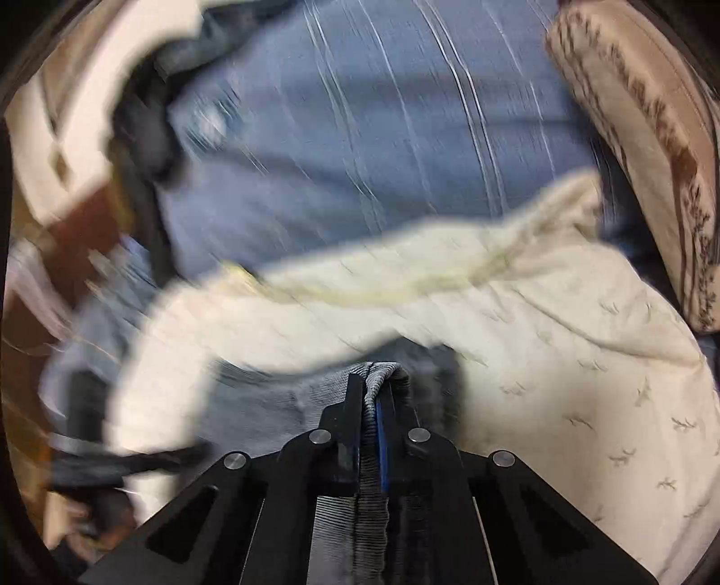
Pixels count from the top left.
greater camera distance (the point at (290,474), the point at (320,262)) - the point at (320,262)
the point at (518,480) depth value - 5.4 cm
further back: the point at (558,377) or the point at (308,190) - the point at (308,190)
